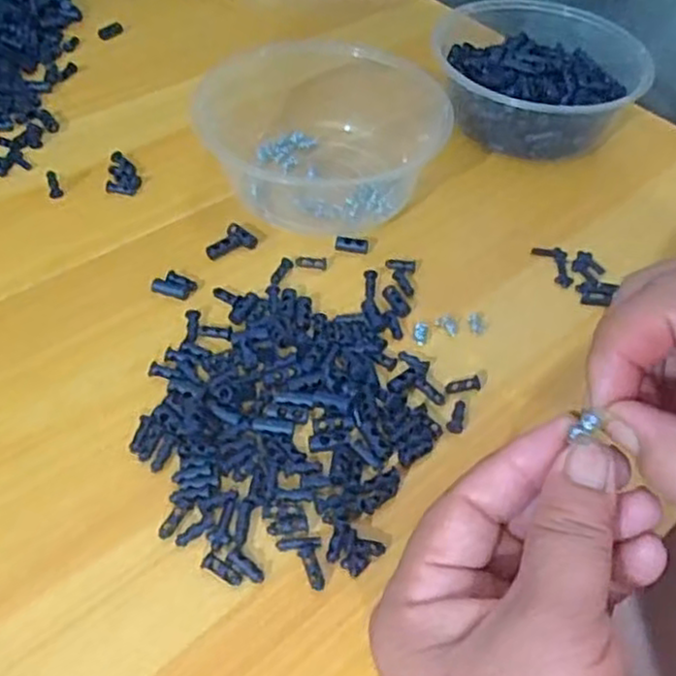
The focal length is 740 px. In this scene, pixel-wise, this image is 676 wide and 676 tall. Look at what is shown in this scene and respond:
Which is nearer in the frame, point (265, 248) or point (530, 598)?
point (530, 598)

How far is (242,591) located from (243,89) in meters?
0.307

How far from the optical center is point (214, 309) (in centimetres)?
37.7

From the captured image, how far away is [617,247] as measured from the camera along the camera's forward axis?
1.410 feet

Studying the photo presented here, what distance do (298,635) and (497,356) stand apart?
0.540 feet

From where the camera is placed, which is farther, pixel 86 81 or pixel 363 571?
pixel 86 81

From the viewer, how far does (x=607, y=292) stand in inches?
15.53

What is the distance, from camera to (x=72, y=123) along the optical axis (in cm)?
48.3

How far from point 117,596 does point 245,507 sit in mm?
56

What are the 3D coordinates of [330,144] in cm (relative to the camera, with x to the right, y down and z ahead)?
(-0.5, -12.5, 47.4)

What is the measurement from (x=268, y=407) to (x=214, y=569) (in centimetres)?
7.5

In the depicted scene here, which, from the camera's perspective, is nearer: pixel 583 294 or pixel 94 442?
pixel 94 442

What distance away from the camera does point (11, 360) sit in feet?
1.158

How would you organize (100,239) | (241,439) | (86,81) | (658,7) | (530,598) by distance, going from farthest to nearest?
1. (658,7)
2. (86,81)
3. (100,239)
4. (241,439)
5. (530,598)

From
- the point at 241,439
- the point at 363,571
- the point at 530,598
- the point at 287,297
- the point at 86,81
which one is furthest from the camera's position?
the point at 86,81

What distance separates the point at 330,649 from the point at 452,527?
0.093 metres

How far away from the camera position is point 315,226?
42.3cm

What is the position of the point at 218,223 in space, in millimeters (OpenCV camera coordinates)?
(-66, -64, 416)

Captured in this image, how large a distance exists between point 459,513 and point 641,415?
0.059 metres

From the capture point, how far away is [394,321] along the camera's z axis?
37.4cm

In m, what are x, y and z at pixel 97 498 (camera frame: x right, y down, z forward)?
(-0.097, 0.065, 0.309)

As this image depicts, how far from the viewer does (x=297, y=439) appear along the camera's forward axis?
326 mm

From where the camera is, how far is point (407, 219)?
0.431 m
